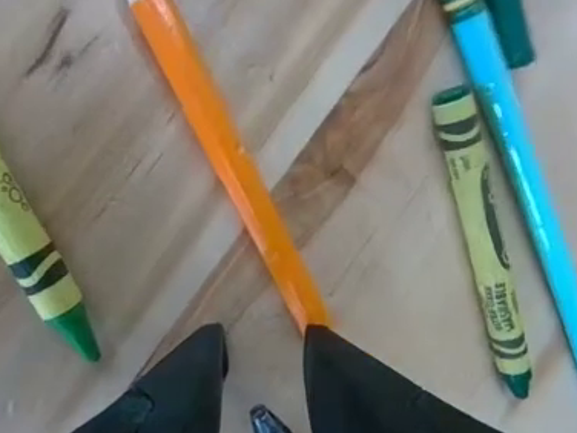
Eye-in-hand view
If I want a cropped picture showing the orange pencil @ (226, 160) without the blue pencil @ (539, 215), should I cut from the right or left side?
right
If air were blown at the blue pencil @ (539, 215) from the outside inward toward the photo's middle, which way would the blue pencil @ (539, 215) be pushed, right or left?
left
